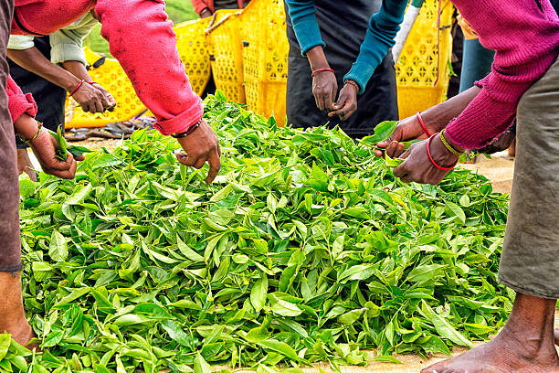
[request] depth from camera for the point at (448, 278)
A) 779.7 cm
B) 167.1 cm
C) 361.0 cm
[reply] B) 167.1 cm
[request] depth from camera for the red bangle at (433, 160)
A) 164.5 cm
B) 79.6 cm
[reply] A) 164.5 cm
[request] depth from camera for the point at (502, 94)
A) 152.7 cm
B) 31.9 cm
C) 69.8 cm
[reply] A) 152.7 cm
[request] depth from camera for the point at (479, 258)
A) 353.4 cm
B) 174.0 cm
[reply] B) 174.0 cm
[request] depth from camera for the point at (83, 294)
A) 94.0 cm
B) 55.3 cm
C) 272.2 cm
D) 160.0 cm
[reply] D) 160.0 cm
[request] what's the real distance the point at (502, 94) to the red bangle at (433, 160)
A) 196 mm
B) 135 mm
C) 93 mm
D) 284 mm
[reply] A) 196 mm
